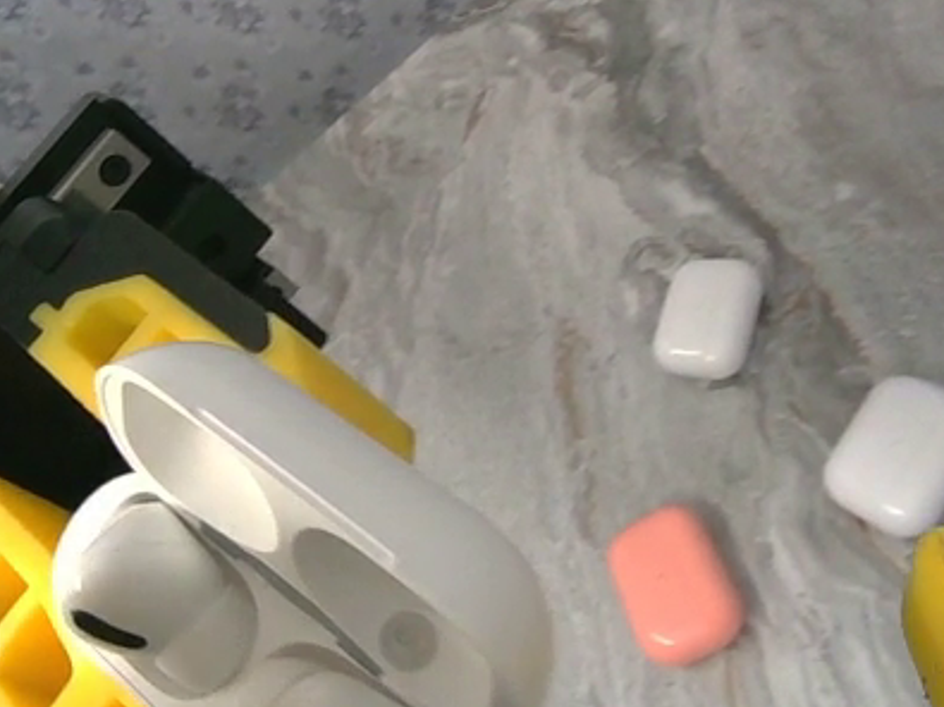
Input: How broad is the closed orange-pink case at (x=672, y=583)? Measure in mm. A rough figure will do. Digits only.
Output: 45
